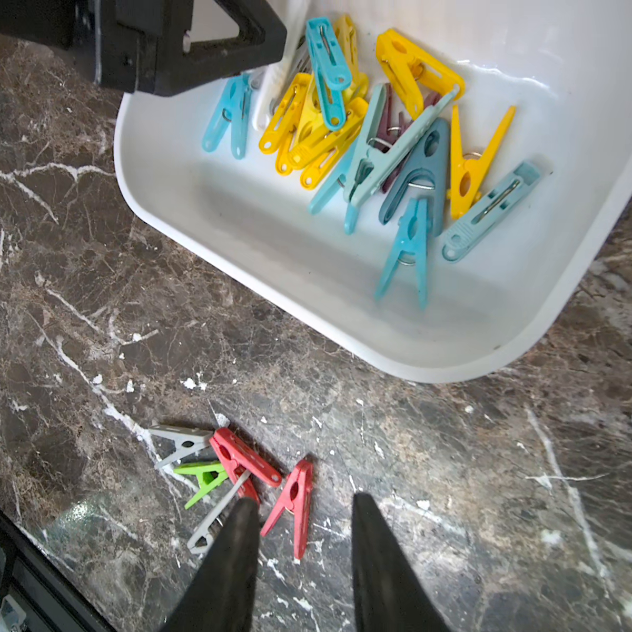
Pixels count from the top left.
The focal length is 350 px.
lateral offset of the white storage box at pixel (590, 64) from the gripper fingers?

right: 121 millimetres

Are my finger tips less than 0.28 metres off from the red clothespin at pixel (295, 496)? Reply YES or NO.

YES

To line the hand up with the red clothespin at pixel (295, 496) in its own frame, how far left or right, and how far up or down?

left: 6 millimetres and down: 108 millimetres

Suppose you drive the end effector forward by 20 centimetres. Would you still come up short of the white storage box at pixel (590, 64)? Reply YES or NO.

NO

